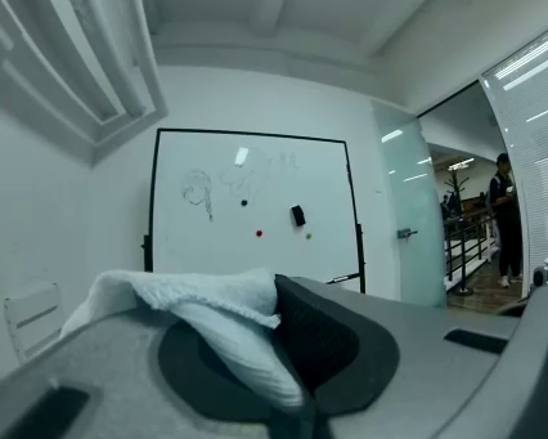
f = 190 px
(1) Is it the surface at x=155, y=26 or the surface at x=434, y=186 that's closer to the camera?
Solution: surface at x=155, y=26
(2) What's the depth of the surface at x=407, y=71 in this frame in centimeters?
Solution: 176
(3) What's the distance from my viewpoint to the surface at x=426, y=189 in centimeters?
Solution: 181
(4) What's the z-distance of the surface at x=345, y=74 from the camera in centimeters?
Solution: 175
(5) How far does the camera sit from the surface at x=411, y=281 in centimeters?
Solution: 164
